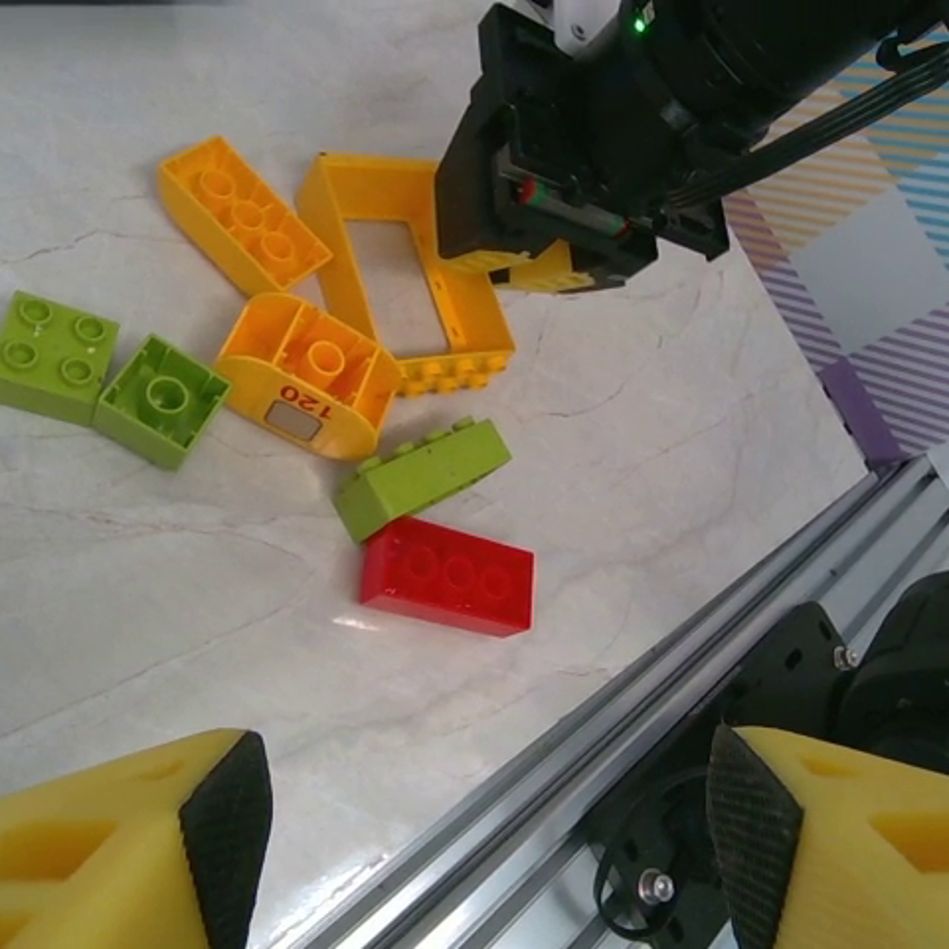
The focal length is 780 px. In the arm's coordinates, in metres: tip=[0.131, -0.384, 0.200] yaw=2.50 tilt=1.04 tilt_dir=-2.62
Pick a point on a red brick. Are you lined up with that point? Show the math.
Red brick: at (449, 578)
Spot straight below the gripper: (147, 825)
Gap right in the image ~ 0.087 m
Gap up in the image ~ 0.085 m
Image right, in the arm's axes = (cos(yaw), sin(yaw)) = (cos(2.50), sin(2.50)) = (-0.801, 0.598)
Image up, in the arm's axes = (-sin(yaw), cos(yaw)) = (-0.598, -0.801)
Move = gap right * image right + gap up * image up = 0.087 * (-0.801, 0.598) + 0.085 * (-0.598, -0.801) = (-0.121, -0.016) m
New position = tip + move = (0.131, -0.384) + (-0.121, -0.016) = (0.010, -0.400) m
Distance to move = sqrt((-0.121)**2 + (-0.016)**2) = 0.122 m
Lined up (within 0.02 m)? 0.122 >= 0.02, so no
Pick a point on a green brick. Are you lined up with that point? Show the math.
Green brick: at (420, 477)
Spot straight below the gripper: (147, 825)
Gap right in the image ~ 0.068 m
Gap up in the image ~ 0.117 m
Image right, in the arm's axes = (cos(yaw), sin(yaw)) = (cos(2.50), sin(2.50)) = (-0.801, 0.598)
Image up, in the arm's axes = (-sin(yaw), cos(yaw)) = (-0.598, -0.801)
Move = gap right * image right + gap up * image up = 0.068 * (-0.801, 0.598) + 0.117 * (-0.598, -0.801) = (-0.124, -0.053) m
New position = tip + move = (0.131, -0.384) + (-0.124, -0.053) = (0.007, -0.437) m
Distance to move = sqrt((-0.124)**2 + (-0.053)**2) = 0.135 m
Lined up (within 0.02 m)? 0.135 >= 0.02, so no
